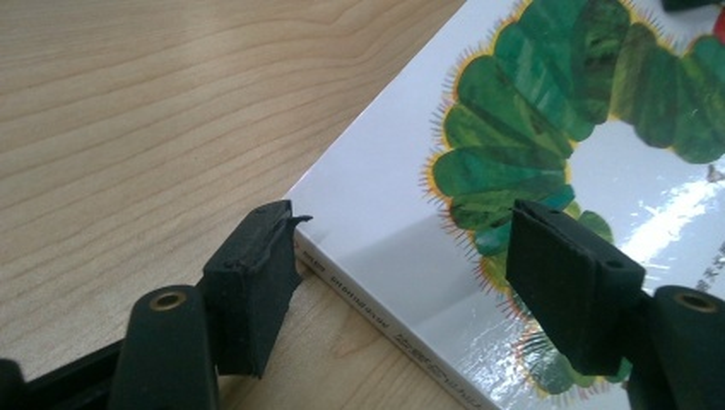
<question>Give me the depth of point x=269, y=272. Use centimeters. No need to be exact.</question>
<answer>7 centimeters</answer>
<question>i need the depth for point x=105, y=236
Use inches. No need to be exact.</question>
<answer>4 inches</answer>
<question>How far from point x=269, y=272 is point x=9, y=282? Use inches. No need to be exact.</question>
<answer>3 inches</answer>
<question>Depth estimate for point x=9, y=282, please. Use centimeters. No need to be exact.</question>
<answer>10 centimeters</answer>
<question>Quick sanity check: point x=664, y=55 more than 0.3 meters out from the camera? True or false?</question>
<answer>False</answer>
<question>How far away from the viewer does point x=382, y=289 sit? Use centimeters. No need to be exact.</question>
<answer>9 centimeters</answer>
